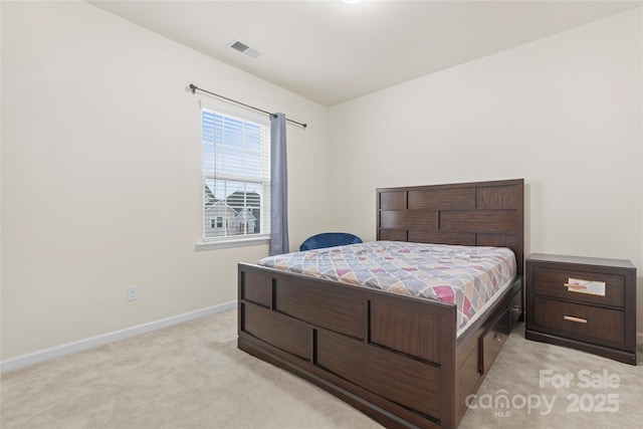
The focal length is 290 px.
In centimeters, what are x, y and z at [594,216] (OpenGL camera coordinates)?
(232, -2, -248)

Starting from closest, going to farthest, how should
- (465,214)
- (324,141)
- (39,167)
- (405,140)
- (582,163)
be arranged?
(39,167)
(582,163)
(465,214)
(405,140)
(324,141)

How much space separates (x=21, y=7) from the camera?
1955 millimetres

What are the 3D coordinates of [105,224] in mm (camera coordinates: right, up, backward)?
(-1724, -80, -2332)

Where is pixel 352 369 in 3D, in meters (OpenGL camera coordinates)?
(0.16, -0.83, -1.56)

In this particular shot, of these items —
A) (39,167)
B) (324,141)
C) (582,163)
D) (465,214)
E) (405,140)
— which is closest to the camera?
(39,167)

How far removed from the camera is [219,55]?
2.99m

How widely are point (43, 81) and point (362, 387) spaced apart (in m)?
2.88

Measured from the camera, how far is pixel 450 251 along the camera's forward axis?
265 cm

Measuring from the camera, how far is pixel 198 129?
9.59 ft

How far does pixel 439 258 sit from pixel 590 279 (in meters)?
1.05

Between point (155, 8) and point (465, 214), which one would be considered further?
point (465, 214)

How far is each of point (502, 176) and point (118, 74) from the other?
363cm

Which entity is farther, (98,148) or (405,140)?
(405,140)

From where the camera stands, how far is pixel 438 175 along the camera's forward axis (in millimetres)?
3391

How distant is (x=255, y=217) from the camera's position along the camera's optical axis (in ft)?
11.6

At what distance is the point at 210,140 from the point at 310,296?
2131 mm

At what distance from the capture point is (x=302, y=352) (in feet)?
5.94

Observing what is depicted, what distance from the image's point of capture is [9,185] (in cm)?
192

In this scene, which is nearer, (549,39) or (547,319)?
(547,319)

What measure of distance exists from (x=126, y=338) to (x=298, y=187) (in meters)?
2.48

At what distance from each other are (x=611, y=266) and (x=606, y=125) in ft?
4.04

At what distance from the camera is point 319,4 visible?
224cm
